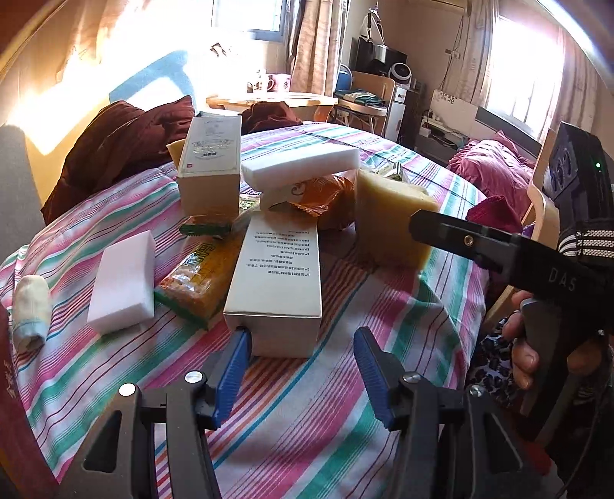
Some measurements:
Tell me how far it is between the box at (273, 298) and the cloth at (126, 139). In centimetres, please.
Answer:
37.9 cm
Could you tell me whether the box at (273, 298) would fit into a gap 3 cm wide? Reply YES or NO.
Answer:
NO
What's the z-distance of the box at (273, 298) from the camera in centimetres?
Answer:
12.0 cm
